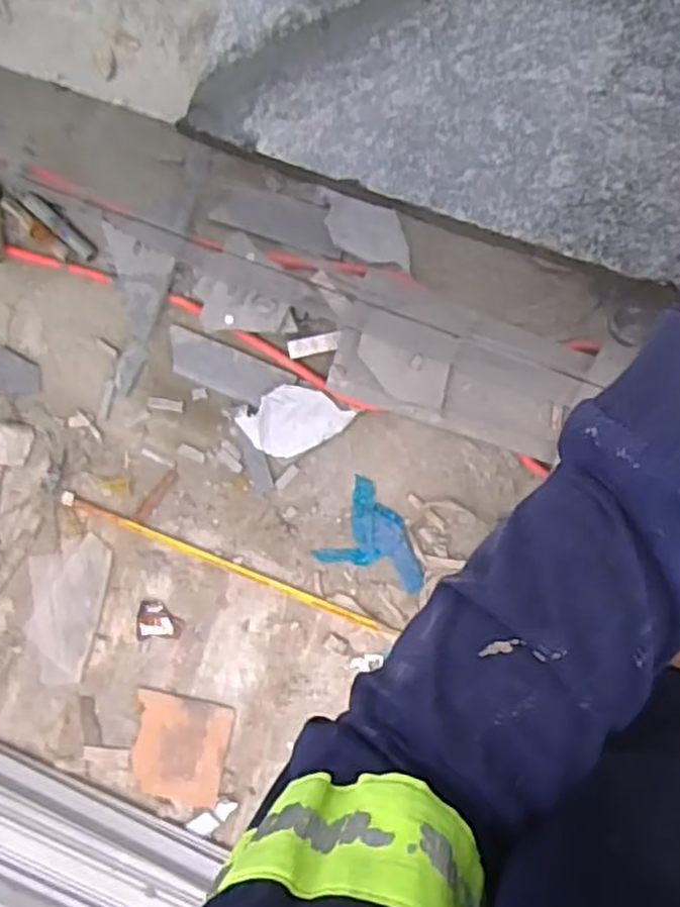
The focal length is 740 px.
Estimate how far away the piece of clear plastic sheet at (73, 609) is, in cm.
166.5
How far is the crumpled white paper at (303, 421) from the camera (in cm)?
154.1
